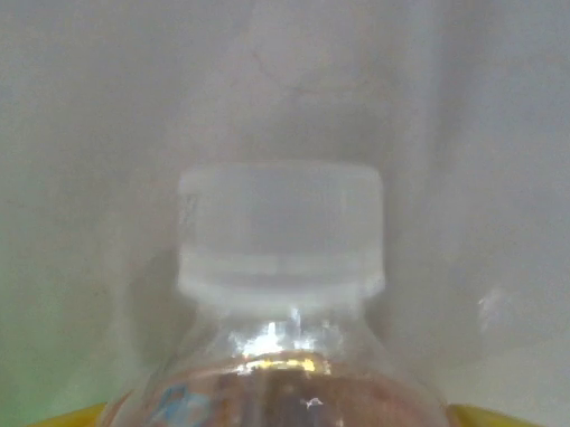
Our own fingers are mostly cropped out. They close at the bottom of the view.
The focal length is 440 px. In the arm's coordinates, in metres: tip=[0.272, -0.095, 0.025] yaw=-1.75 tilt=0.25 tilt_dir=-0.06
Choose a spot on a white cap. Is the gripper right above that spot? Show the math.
White cap: at (280, 235)
Spot straight below the gripper: (292, 396)
Error right in the picture ≈ -0.002 m
Error up in the picture ≈ 0.041 m
Picture right, in the arm's axes = (cos(yaw), sin(yaw)) = (cos(-1.75), sin(-1.75)) = (-0.178, -0.984)
Picture up, in the arm's axes = (-sin(yaw), cos(yaw)) = (0.984, -0.178)
Move = error right × picture right + error up × picture up = -0.002 × (-0.178, -0.984) + 0.041 × (0.984, -0.178) = (0.041, -0.005) m
Goal = tip + move = (0.272, -0.095) + (0.041, -0.005) = (0.313, -0.100) m
Length of the move = √(0.041² + (-0.005)²) = 0.041 m
Lined up (within 0.02 m)? 0.041 ≥ 0.02, so no
